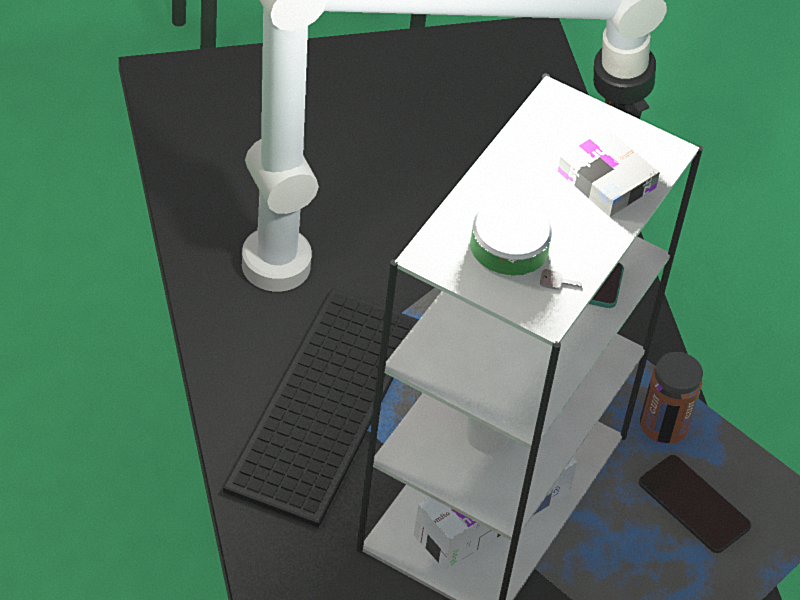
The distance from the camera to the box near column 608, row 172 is 2.46m.
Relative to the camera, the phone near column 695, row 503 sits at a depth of 2.89m.
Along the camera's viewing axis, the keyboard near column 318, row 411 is 2.92m out.
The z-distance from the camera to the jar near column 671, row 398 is 2.87m.
